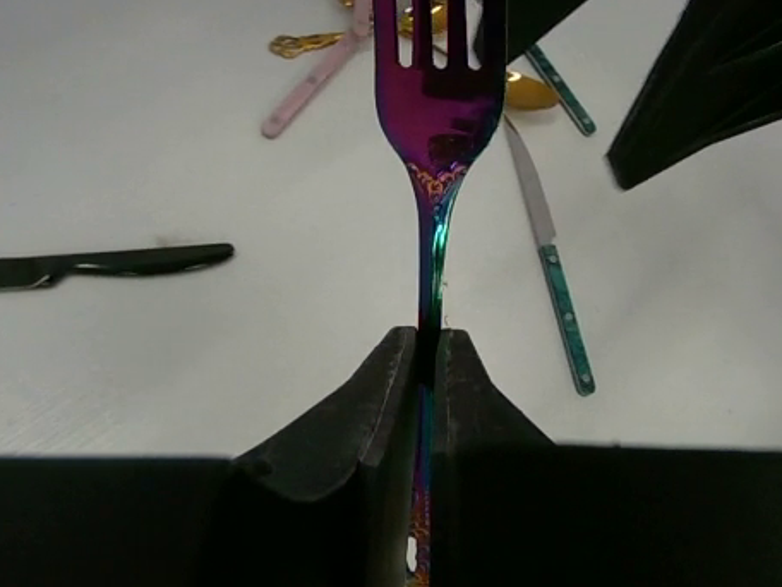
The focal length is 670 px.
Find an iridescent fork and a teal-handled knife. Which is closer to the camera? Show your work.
Iridescent fork: pixel (439, 112), depth: about 13.6 cm
Teal-handled knife: pixel (534, 196), depth: about 53.0 cm
Comparison: 13.6 < 53.0
Answer: iridescent fork
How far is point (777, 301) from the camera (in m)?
0.581
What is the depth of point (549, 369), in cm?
47.3
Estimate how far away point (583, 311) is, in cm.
50.3
